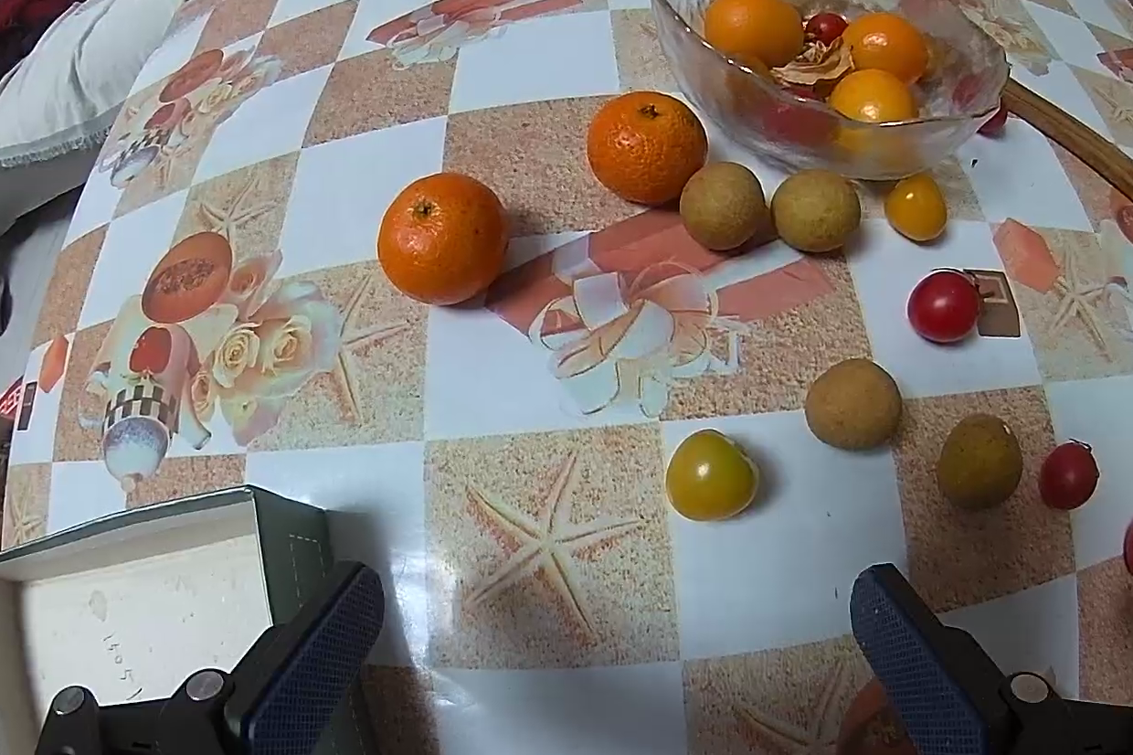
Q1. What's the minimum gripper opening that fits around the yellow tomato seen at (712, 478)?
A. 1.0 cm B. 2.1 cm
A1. B

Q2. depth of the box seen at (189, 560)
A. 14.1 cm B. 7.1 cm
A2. A

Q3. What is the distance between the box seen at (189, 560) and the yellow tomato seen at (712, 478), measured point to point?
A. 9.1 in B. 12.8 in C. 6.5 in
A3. C

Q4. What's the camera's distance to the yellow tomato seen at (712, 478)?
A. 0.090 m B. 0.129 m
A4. B

